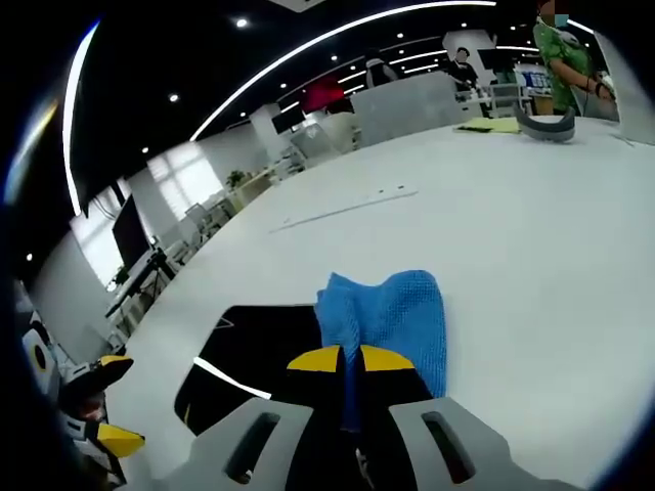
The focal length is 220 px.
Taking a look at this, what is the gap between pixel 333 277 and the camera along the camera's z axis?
164 mm

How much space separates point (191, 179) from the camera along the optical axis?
3721 mm

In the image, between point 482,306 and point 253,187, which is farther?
point 253,187

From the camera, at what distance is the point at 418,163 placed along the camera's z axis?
15.80 inches

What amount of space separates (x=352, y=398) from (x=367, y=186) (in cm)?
37.3

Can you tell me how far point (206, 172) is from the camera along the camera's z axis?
157.73 inches

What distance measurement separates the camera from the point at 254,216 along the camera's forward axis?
63.5 centimetres

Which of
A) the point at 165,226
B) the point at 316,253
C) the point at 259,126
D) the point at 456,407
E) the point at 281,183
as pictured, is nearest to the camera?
the point at 456,407

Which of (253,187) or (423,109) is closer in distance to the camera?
(423,109)

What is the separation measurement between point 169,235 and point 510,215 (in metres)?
4.75

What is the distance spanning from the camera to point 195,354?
20.3 cm

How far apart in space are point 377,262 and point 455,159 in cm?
29.9

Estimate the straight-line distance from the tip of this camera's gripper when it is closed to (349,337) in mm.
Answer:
15

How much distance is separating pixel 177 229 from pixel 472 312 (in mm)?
4757

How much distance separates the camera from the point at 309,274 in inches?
9.55

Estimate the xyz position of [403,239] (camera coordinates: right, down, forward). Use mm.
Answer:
(66, -12, 219)

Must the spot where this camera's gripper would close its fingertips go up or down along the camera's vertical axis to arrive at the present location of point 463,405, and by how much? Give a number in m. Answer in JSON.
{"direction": "down", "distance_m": 0.027}

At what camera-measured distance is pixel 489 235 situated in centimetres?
16.6

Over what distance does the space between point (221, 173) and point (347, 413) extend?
5455 millimetres

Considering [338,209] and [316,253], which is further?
[338,209]

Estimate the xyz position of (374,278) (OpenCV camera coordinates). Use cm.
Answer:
(3.0, 2.5, 19.3)

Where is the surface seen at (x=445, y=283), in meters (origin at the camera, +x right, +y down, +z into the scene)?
(0.081, 0.025, 0.152)

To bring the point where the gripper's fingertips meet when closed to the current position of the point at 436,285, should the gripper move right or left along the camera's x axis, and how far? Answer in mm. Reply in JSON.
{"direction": "right", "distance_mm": 47}

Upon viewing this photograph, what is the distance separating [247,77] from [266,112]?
190.8 centimetres

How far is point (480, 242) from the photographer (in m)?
0.17

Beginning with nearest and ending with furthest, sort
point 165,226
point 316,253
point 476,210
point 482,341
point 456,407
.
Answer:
point 456,407 → point 482,341 → point 476,210 → point 316,253 → point 165,226

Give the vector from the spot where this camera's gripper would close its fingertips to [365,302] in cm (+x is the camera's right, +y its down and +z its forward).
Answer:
(0.5, -2.2, 0.8)
